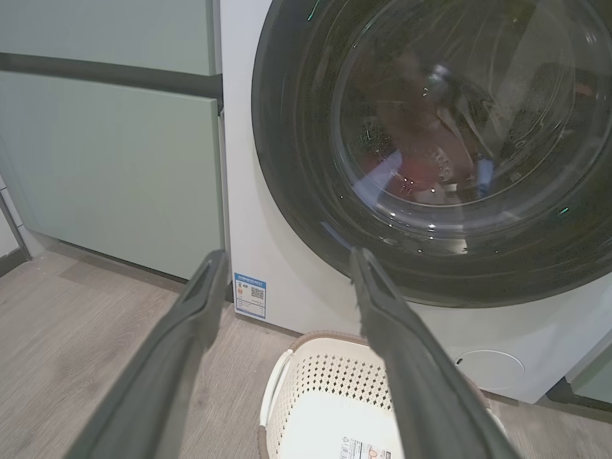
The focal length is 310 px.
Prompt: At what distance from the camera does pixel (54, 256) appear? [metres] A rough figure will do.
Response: 0.87m

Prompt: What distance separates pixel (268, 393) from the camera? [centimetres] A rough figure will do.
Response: 41cm

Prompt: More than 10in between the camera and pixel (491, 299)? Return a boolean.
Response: true

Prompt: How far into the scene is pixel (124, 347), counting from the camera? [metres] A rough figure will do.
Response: 0.65m

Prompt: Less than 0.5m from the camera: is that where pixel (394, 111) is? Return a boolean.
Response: true

